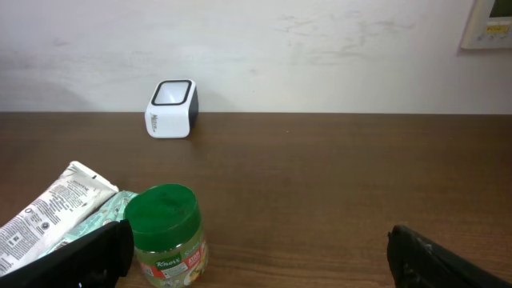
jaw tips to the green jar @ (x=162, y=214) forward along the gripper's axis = 11 cm
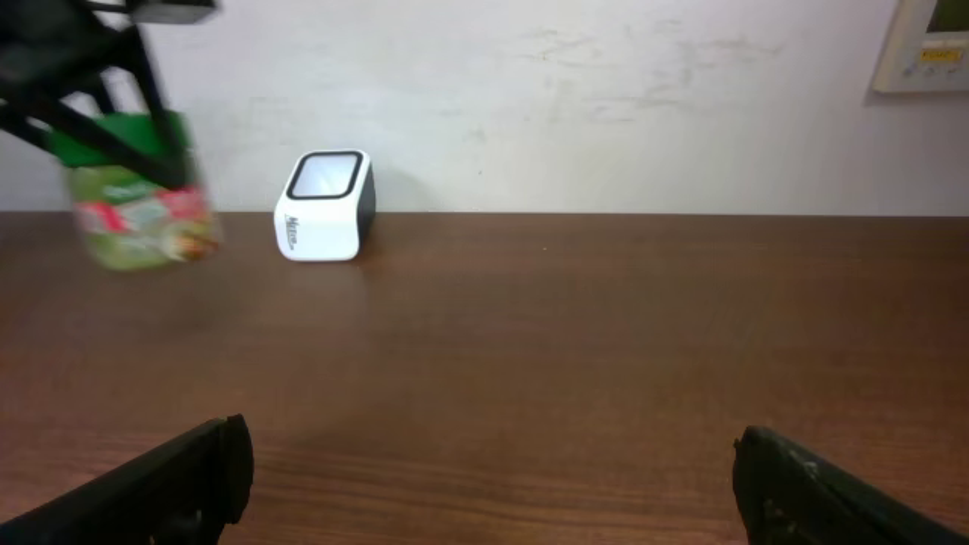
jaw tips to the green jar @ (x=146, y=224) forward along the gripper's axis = 18 cm
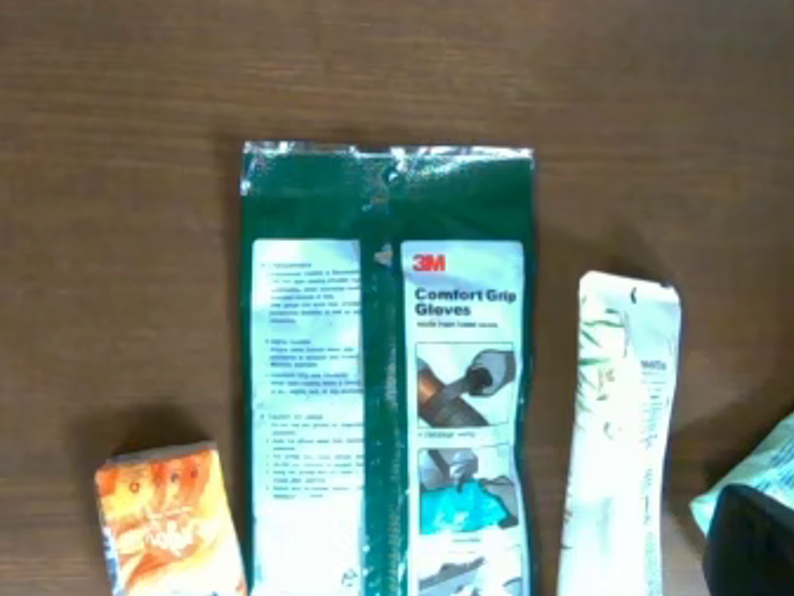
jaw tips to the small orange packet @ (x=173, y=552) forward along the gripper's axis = 17 cm
